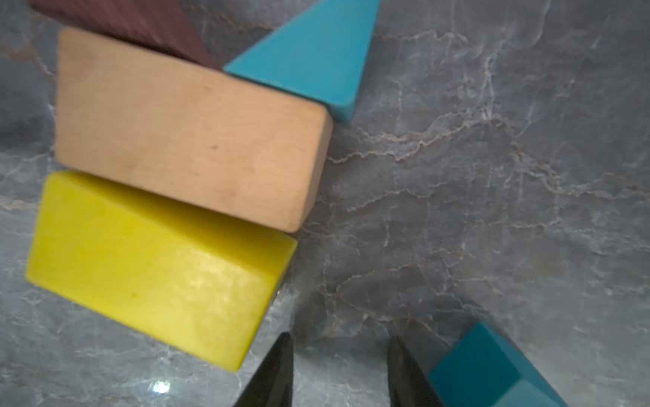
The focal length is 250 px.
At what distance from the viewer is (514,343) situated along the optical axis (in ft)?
0.313

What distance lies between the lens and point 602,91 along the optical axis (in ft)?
0.262

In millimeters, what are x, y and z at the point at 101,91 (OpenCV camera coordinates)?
(-53, -25, 64)

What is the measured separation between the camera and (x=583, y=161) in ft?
0.274

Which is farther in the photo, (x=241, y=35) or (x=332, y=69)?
(x=241, y=35)

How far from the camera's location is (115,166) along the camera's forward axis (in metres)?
0.066

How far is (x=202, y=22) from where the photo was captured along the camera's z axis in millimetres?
85

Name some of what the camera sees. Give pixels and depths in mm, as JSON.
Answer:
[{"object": "carrot", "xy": [189, 143], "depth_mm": 64}, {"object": "teal bar", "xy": [498, 385], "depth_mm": 76}, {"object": "tan bar", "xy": [213, 115], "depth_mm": 62}, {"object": "yellow bar", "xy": [154, 271], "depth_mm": 66}]

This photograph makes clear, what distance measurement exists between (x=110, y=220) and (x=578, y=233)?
0.147 meters

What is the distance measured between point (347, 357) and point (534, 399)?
0.061 meters

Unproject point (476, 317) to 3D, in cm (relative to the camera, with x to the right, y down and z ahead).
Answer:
(5.9, 4.1, 9.5)

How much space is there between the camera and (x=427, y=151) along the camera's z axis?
0.285 feet

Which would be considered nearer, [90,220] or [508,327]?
[90,220]

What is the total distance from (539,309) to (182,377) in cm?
14.6

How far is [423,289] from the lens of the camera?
9.5cm

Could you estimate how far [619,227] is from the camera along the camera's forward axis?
8.6 centimetres

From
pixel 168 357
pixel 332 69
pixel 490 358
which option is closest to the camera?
pixel 332 69

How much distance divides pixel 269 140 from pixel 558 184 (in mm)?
99
